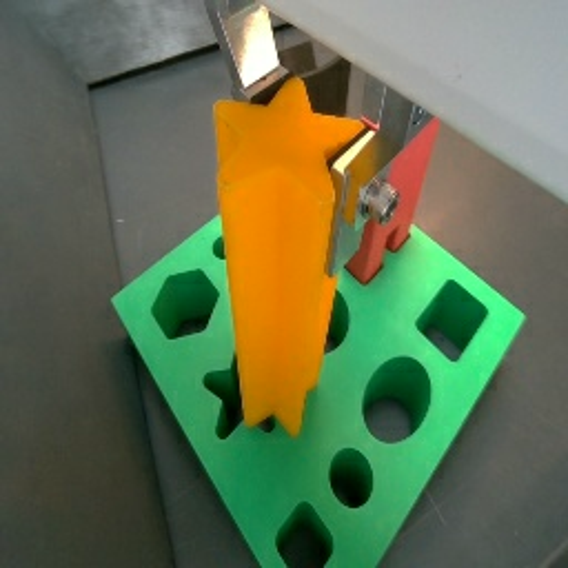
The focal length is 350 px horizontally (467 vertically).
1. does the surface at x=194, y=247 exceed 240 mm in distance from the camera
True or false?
true
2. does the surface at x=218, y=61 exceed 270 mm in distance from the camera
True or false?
true
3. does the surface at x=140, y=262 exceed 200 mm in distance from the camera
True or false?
true
